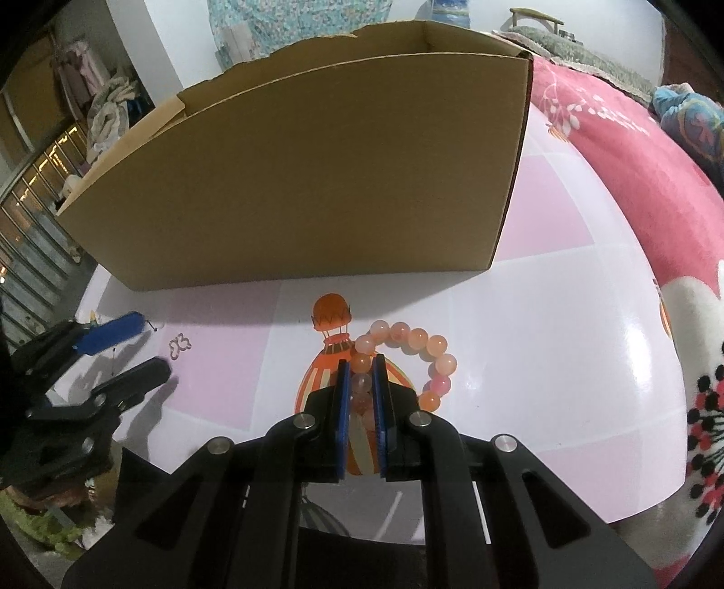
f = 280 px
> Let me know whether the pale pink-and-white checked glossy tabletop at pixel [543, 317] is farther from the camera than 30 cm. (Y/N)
N
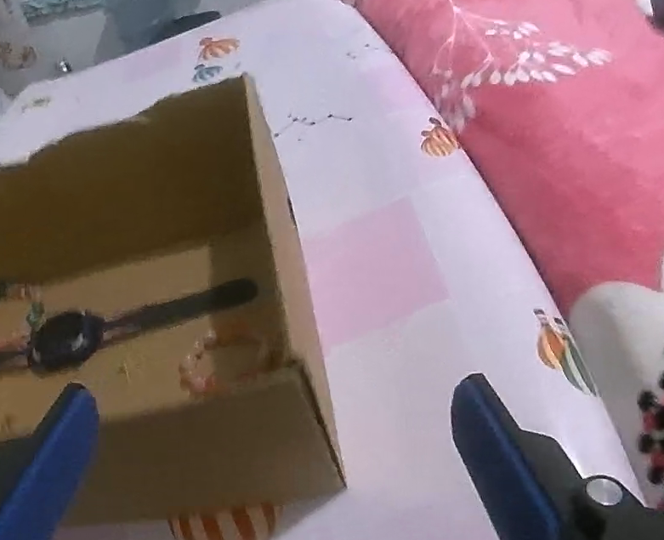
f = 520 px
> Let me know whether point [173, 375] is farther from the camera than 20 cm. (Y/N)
Y
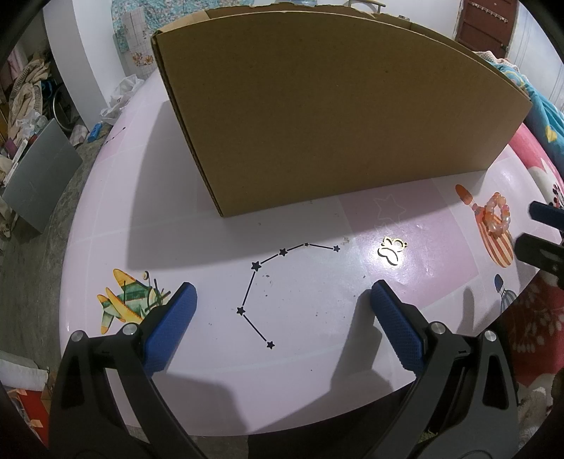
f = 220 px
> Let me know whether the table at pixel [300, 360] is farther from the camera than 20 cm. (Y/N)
N
